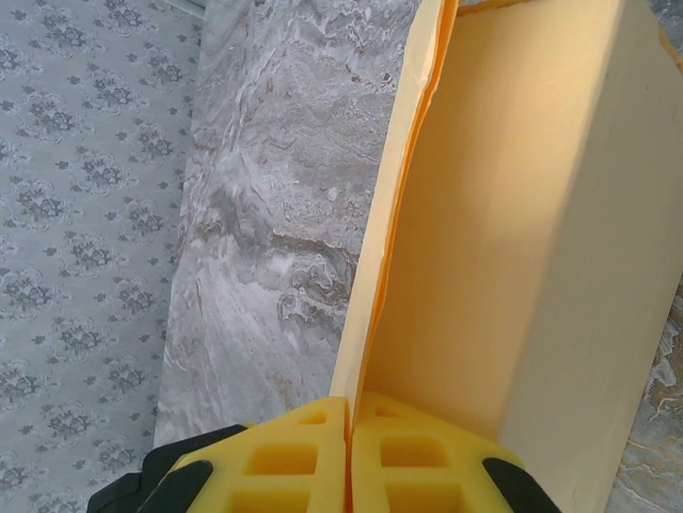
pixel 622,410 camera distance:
13 centimetres
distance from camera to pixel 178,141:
63 centimetres
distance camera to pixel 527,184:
8 centimetres
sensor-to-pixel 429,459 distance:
7 centimetres
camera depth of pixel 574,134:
8 centimetres
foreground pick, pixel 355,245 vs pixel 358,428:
pixel 358,428
